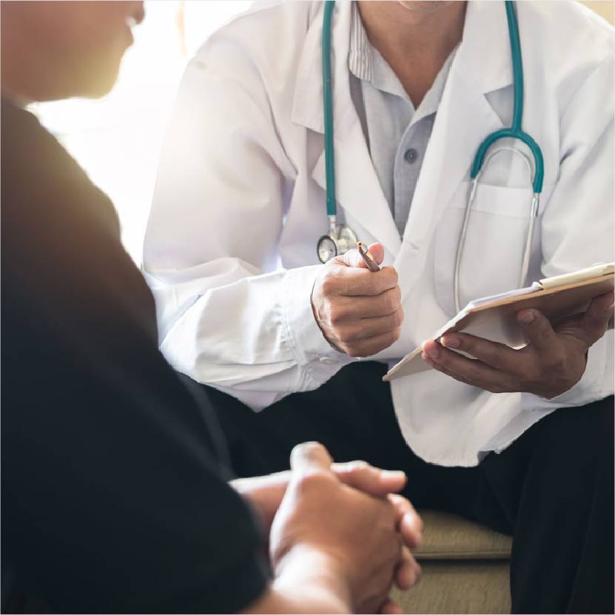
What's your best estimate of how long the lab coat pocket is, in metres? 0.14 metres.
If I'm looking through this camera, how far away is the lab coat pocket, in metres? 1.36 metres.
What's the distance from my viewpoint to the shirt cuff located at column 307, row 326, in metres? 1.25 metres.
